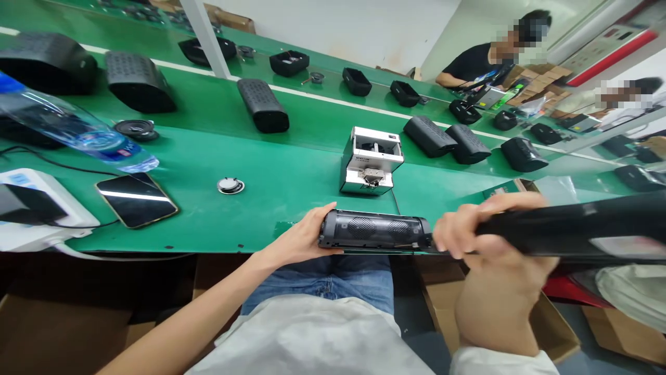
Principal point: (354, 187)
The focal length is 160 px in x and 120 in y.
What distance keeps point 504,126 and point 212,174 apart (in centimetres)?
160.3

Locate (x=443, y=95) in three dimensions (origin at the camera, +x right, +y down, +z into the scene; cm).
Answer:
(77.2, -106.1, 142.1)

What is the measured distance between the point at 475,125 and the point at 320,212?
1703 millimetres

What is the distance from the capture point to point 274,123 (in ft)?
1.608

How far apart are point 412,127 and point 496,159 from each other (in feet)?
1.911

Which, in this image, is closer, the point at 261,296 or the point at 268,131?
the point at 261,296

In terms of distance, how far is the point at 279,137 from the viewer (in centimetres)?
53.1

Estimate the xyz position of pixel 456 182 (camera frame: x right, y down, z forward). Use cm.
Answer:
(40.9, -2.6, 66.0)

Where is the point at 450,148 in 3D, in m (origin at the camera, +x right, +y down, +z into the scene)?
(0.375, -0.200, 0.645)

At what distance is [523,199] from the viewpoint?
4.88 inches

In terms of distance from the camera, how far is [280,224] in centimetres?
36.8

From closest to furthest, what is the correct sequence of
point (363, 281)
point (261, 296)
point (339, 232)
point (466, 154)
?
1. point (339, 232)
2. point (261, 296)
3. point (363, 281)
4. point (466, 154)

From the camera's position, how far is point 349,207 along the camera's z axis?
17.10 inches

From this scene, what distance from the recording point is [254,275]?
27.1cm

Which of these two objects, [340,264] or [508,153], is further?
[508,153]

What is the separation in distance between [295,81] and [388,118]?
0.530 metres

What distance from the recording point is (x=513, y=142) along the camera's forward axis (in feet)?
2.750

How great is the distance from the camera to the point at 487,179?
726 millimetres

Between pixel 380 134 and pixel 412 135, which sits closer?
pixel 380 134

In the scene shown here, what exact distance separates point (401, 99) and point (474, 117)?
1.602 ft

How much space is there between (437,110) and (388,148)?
92.0 centimetres

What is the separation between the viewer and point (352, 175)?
40.5cm

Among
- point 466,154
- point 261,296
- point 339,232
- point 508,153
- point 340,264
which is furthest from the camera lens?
point 508,153
